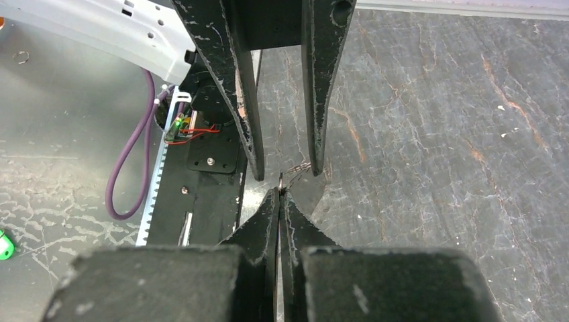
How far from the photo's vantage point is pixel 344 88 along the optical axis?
17.96 inches

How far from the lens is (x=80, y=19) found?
0.253m

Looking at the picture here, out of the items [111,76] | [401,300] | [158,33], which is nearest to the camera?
[401,300]

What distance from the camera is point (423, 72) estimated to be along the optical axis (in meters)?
0.466

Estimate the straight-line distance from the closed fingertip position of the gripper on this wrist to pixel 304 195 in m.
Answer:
0.254

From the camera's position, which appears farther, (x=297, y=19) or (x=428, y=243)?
(x=428, y=243)

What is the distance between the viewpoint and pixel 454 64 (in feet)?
1.544

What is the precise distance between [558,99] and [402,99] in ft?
0.797

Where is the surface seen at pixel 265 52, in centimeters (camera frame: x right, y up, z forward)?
(-2.9, 18.1, 48.0)

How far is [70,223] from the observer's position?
384 millimetres

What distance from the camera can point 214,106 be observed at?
1.136 feet

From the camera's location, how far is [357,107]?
0.445m

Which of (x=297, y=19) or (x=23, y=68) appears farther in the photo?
(x=23, y=68)

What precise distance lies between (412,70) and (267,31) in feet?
1.284

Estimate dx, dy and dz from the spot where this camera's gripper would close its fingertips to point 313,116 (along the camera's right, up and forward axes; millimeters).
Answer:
(16, 38, -16)

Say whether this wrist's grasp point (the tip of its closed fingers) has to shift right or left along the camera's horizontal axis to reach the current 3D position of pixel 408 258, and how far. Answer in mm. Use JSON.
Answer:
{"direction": "right", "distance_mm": 16}

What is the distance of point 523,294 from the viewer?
35.8 centimetres

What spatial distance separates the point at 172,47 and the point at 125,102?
8.33 inches

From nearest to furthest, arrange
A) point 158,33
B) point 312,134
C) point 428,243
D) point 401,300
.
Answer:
1. point 401,300
2. point 312,134
3. point 158,33
4. point 428,243

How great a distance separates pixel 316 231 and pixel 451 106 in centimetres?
44.8

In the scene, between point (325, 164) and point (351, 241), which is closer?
point (351, 241)

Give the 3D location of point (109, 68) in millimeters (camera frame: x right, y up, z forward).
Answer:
(-282, 152, 468)

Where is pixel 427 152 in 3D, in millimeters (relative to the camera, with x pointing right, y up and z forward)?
(210, 14, 420)

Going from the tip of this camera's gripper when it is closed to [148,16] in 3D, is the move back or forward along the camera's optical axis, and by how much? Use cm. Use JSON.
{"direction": "forward", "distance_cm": 12.9}

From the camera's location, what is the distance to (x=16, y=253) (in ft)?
1.220

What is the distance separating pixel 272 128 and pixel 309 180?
0.097 m
